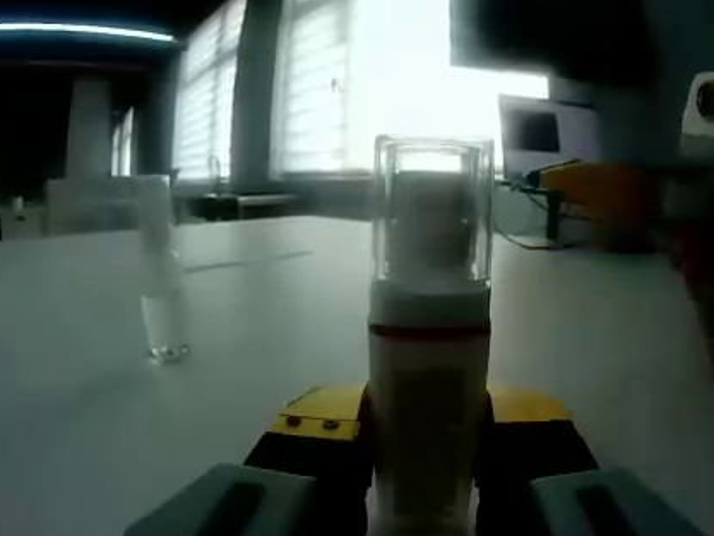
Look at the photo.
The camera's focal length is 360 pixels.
distance from camera to the pump bottle located at (428, 432)? -> 87 mm
distance from camera to the dark flat monitor located at (545, 16)? -> 697 mm
distance from camera to the spot at pixel (680, 107)? -> 642 mm
distance from camera to the spot at pixel (449, 334)? -> 80 mm
distance from camera to the cover located at (434, 213)? -> 76 mm
